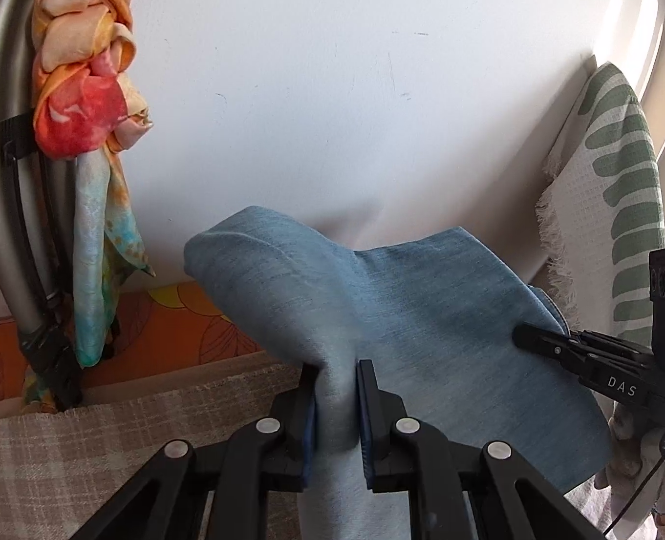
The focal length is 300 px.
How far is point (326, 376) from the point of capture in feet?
0.324

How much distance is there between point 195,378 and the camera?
176 mm

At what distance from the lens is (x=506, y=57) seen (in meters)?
0.204

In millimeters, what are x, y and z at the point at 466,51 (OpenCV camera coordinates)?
(113, -191, 189)

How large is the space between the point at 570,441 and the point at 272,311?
0.204m

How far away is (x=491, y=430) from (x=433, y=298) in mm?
95

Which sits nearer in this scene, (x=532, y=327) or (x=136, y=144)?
(x=136, y=144)

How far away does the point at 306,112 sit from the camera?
0.607ft

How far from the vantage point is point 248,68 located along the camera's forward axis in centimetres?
14.4

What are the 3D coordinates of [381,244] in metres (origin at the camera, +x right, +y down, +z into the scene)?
(0.056, -0.029, 0.339)

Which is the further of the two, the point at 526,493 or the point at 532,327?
the point at 532,327

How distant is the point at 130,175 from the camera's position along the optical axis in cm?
15.2

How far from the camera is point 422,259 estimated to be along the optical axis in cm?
21.3

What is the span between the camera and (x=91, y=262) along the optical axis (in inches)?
4.04

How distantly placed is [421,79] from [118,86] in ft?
0.695

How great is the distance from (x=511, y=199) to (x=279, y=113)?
1.301 ft

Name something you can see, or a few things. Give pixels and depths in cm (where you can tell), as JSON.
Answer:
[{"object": "orange scarf", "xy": [83, 97]}, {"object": "checked bed cover", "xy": [93, 453]}, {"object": "green-patterned white throw", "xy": [626, 190]}, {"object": "light blue denim pants", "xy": [435, 332], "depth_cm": 17.8}]

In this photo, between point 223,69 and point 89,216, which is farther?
point 223,69
